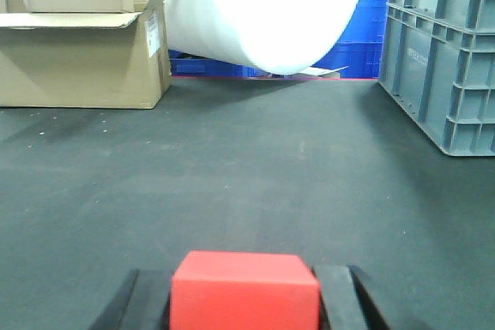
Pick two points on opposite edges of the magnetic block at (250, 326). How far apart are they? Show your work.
True size ≈ 3.1 cm
Endpoints: (170, 325), (317, 327)
Size in pixels = √((317 − 170)² + (327 − 325)²) = 147 px
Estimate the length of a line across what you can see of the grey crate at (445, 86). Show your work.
True size ≈ 24.1 cm
Endpoints: (445, 25), (445, 152)
Size in pixels = 152 − 25 = 127 px
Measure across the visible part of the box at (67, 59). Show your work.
True size ≈ 24.8 cm
Endpoints: (65, 13), (69, 106)
Size in pixels = √((69 − 65)² + (106 − 13)²) = 93 px
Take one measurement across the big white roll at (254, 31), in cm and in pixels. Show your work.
True size ≈ 53.2 cm
Endpoints: (167, 31), (341, 31)
Size in pixels = 341 − 167 = 174 px
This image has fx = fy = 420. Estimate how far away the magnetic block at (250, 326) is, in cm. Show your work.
Distance from the camera = focal length × true size / size in pixels = 420 × 3.1 / 147 = 8.9 cm
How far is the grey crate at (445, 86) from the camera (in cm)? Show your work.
Distance from the camera = focal length × true size / size in pixels = 420 × 24.1 / 127 = 79.7 cm
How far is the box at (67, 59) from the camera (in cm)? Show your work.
Distance from the camera = focal length × true size / size in pixels = 420 × 24.8 / 93 = 112.0 cm
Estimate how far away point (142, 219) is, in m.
0.65
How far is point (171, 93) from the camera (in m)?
1.25
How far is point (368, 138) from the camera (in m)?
0.91
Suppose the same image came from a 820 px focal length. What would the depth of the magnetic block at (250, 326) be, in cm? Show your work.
Distance from the camera = focal length × true size / size in pixels = 820 × 3.1 / 147 = 17.3 cm
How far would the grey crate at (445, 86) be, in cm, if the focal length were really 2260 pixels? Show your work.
Distance from the camera = focal length × true size / size in pixels = 2260 × 24.1 / 127 = 428.9 cm
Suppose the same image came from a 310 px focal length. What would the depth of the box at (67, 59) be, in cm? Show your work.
Distance from the camera = focal length × true size / size in pixels = 310 × 24.8 / 93 = 82.7 cm
